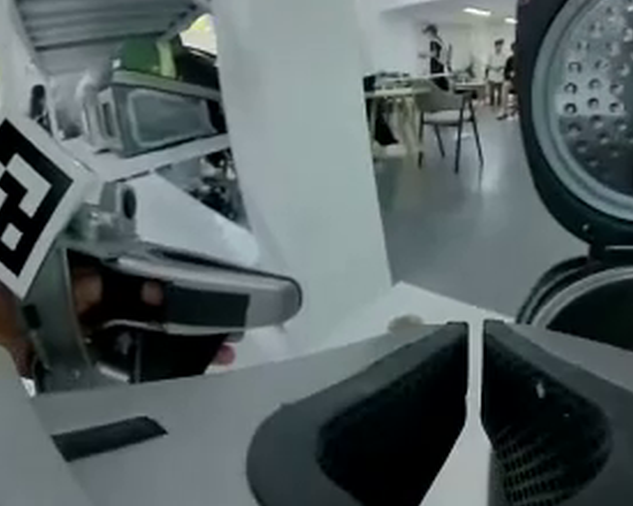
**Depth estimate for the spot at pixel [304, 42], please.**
643 mm.

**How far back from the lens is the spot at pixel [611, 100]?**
180 mm.

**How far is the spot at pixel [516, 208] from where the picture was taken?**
1921 mm.

